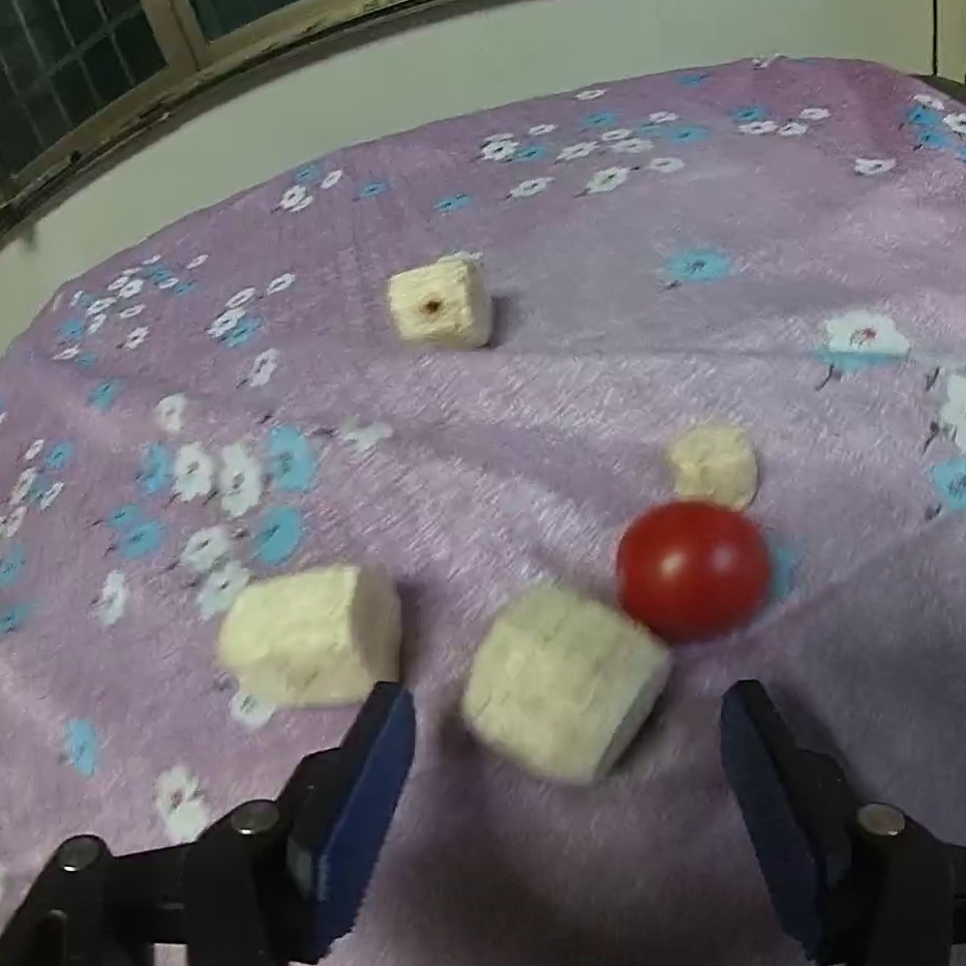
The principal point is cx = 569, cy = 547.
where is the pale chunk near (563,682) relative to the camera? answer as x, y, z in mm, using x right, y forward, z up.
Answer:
(0, 101, -24)
